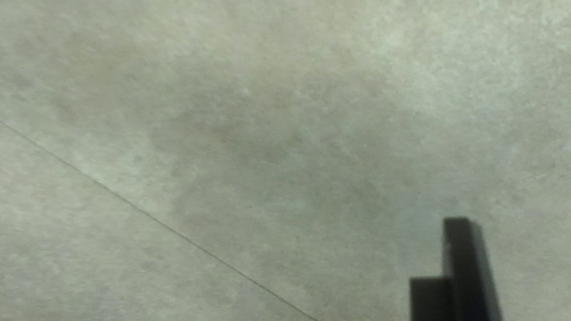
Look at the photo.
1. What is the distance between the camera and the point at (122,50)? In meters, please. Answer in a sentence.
From the lens, the point at (122,50) is about 0.243 meters away.
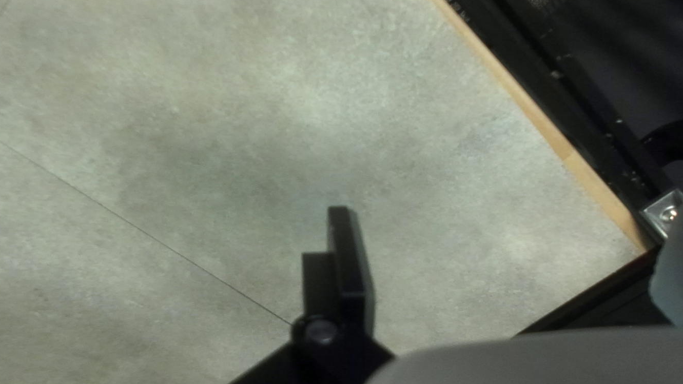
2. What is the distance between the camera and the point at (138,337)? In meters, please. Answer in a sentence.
From the lens, the point at (138,337) is about 0.304 meters away.
